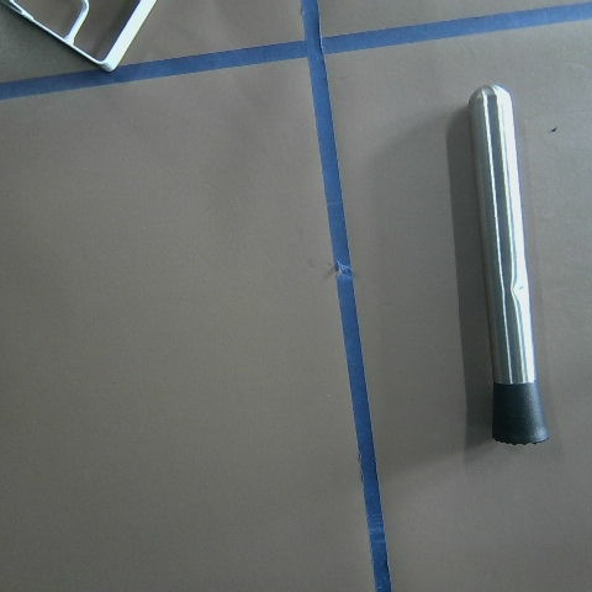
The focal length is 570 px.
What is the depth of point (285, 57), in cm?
34.3
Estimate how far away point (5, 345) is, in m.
0.35
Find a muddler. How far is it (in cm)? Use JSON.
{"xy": [506, 267], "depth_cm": 33.3}
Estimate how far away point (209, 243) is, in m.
0.35
